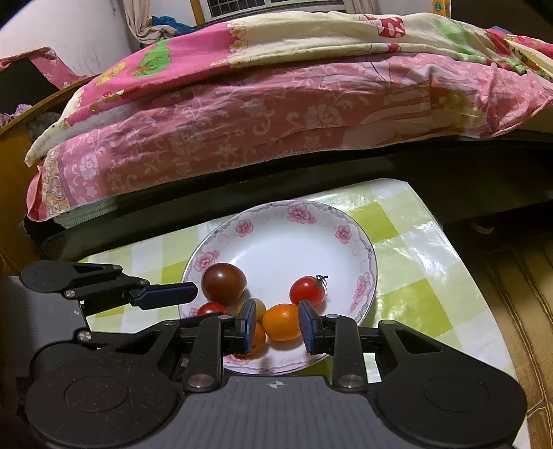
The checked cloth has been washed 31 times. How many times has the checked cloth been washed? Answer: 31 times
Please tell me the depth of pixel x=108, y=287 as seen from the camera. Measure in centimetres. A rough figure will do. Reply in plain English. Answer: The distance between the camera and pixel x=108, y=287 comes out to 15 cm.
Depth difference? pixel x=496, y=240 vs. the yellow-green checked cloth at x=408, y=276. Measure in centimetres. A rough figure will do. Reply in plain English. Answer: The extra depth of pixel x=496, y=240 over the yellow-green checked cloth at x=408, y=276 is 30 cm.
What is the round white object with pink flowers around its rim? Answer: A plate
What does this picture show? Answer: A black gripper reaches toward a flower-patterned plate of tomatoes and other round produce on a checked cloth, with pink floral bedding behind.
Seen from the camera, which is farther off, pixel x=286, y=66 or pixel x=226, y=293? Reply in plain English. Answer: In terms of distance to the camera, between pixel x=286, y=66 and pixel x=226, y=293 the larger belongs to pixel x=286, y=66.
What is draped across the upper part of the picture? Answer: Pink floral bedding
